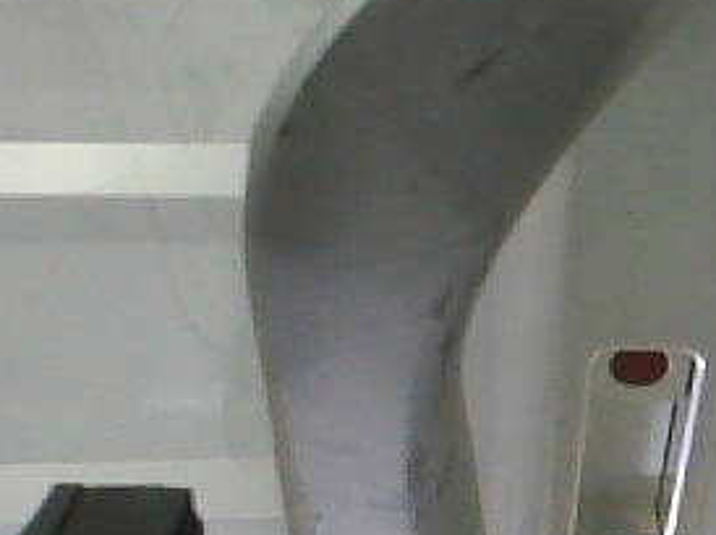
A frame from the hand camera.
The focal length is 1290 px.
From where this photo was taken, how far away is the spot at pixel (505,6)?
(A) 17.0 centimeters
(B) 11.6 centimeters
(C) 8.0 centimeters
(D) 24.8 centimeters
(B) 11.6 centimeters
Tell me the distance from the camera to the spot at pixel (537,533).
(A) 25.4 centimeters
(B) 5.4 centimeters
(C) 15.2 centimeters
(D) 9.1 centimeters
(A) 25.4 centimeters
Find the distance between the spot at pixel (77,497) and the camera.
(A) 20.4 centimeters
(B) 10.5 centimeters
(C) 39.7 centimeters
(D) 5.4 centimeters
(B) 10.5 centimeters
